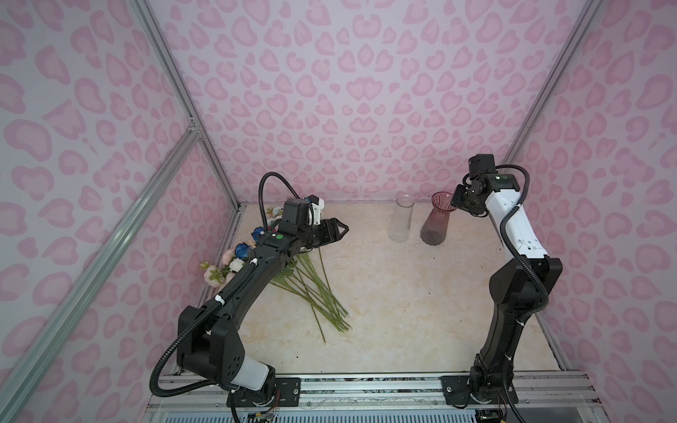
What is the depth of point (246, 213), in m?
1.212
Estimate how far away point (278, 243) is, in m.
0.581
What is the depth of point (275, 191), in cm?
121.9
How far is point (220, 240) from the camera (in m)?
1.151
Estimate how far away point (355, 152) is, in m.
1.074
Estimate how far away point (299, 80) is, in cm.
86.9
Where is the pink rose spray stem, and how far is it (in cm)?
(300, 277), 96.7 cm
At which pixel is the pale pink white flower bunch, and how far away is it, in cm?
(226, 273), 95.3 cm
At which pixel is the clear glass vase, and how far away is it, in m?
(398, 230), 1.091 m
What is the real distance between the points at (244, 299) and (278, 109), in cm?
71.6
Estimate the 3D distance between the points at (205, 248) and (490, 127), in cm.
119.4
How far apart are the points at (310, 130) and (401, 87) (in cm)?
35.7
